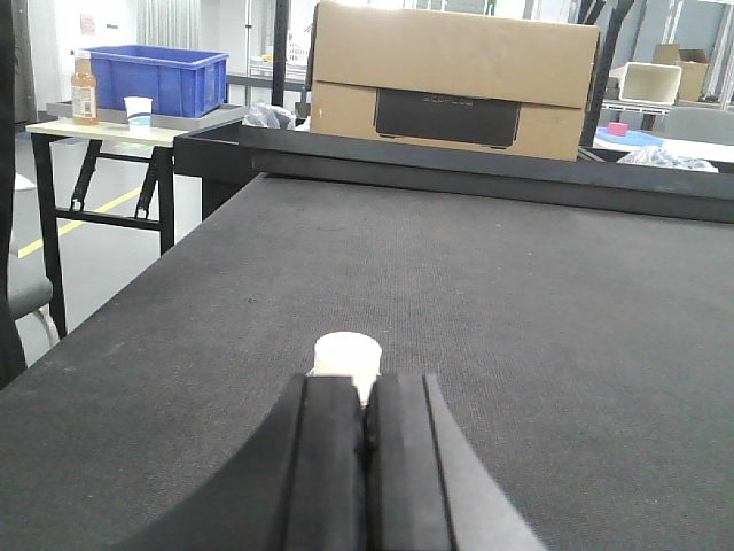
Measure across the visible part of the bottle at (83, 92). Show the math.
True span ≈ 22.9 cm
Opposite edges: (81, 50), (85, 123)
Span in pixels = √((85 - 81)² + (123 - 50)²) = 73 px
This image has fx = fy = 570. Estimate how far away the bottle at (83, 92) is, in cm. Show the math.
Distance from the camera = focal length × true span / span in pixels = 570 × 22.9 / 73 = 178.8 cm
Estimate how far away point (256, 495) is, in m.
0.07
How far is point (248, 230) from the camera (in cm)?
69.7
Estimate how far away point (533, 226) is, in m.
0.81
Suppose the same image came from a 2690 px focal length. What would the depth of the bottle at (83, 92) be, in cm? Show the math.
Distance from the camera = focal length × true span / span in pixels = 2690 × 22.9 / 73 = 843.8 cm
